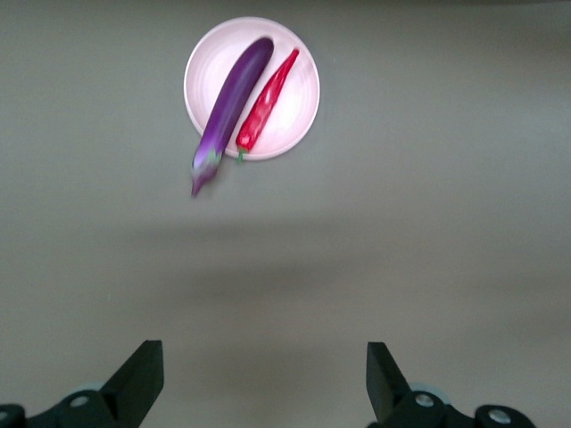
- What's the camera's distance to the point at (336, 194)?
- 559 mm, roughly.
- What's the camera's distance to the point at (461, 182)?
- 579 mm, roughly.
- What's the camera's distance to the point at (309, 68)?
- 509 mm, roughly.
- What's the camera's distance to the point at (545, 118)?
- 577 mm, roughly.
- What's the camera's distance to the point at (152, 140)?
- 516 mm, roughly.
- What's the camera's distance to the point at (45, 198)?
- 511 mm, roughly.
